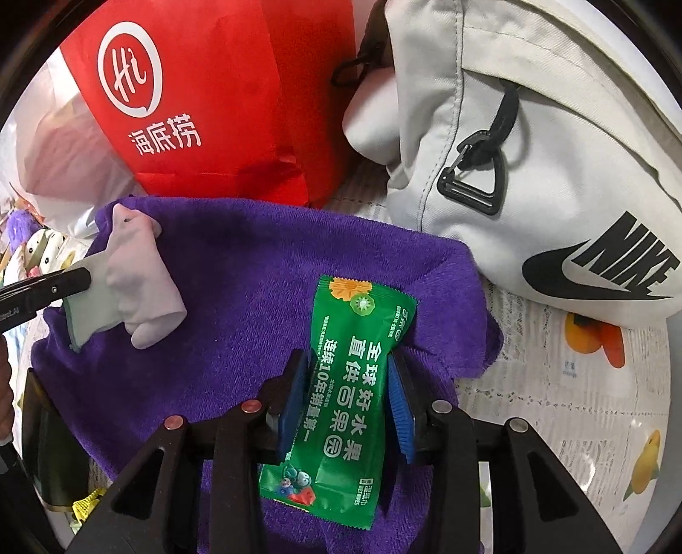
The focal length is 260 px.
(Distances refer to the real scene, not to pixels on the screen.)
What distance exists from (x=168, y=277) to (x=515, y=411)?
9.54 inches

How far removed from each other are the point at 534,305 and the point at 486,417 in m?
0.086

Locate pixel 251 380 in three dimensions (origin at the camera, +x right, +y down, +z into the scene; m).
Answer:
(-0.055, 0.052, 0.138)

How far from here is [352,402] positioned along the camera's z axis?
4.00 inches

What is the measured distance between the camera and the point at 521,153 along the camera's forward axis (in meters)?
0.085

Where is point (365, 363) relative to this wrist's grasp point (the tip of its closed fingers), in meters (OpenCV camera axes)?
(0.007, -0.004, -0.018)

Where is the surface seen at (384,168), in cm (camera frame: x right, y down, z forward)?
(3.3, -10.6, 21.1)

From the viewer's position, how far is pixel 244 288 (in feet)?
0.541

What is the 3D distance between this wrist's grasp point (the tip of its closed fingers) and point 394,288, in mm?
47

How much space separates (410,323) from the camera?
0.421 ft

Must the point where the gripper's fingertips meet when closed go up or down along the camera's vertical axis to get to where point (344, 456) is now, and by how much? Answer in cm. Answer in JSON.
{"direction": "down", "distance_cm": 3.2}

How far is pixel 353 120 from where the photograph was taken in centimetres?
13.3

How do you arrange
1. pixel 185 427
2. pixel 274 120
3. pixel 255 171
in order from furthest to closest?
pixel 255 171 → pixel 274 120 → pixel 185 427

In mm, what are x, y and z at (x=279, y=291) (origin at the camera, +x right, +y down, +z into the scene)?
(-42, 1, 161)

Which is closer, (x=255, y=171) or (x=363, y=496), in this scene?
(x=363, y=496)

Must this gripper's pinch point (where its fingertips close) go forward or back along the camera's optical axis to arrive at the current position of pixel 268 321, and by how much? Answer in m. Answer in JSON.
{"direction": "forward", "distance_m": 0.024}

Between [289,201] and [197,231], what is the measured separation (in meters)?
0.078

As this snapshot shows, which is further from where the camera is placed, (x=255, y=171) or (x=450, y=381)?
(x=255, y=171)

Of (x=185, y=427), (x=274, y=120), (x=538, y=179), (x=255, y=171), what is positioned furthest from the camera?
(x=255, y=171)

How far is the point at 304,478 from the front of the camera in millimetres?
86

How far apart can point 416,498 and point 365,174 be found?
0.229m

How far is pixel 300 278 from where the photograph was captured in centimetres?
16.2

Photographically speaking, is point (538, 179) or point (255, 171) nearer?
point (538, 179)

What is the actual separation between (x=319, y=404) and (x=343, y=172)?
17.0cm

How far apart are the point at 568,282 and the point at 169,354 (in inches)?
10.07

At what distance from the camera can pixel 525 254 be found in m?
0.115

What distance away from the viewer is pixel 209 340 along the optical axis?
15.1 centimetres
